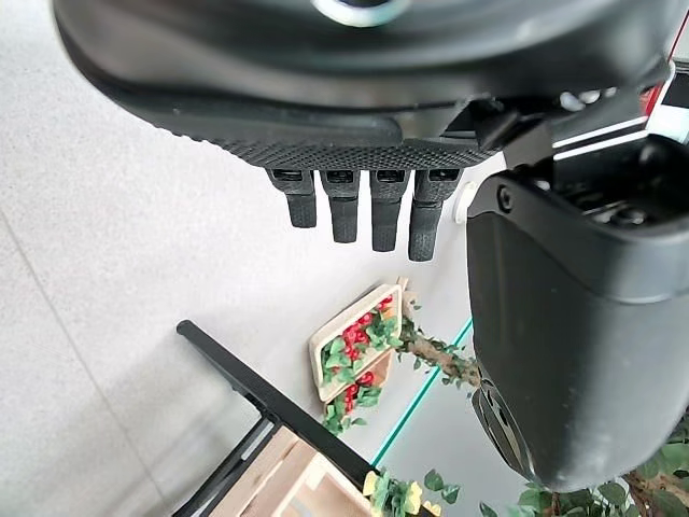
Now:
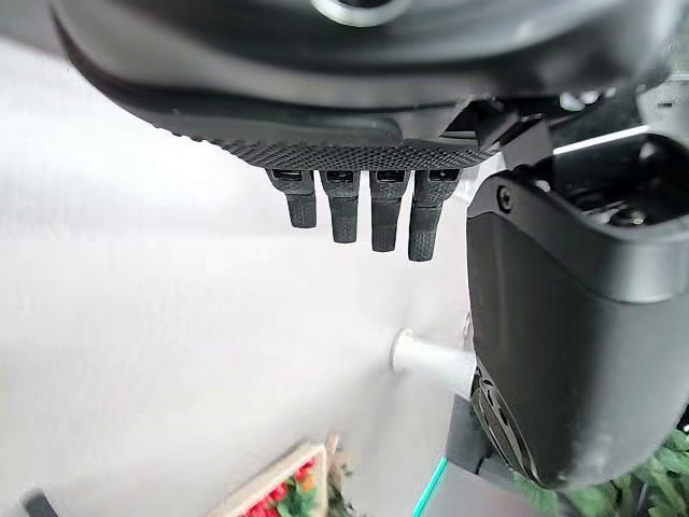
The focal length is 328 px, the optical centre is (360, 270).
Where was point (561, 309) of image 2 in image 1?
on the gripper
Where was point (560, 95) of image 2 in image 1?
on the gripper
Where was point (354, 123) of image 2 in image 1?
on the gripper
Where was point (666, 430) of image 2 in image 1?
on the gripper
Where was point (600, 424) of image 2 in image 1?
on the gripper
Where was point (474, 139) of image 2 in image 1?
on the gripper
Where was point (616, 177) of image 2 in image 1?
on the gripper
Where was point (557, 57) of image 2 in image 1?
on the gripper
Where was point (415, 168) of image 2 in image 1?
on the gripper
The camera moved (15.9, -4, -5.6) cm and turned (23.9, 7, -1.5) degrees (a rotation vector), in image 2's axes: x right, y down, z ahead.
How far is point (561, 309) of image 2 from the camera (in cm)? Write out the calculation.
In image 1: it moves with the camera, so can't triangulate
Estimated depth ~ 6.4 cm
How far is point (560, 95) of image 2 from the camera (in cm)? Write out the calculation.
In image 1: it moves with the camera, so can't triangulate
Estimated depth ~ 5.6 cm
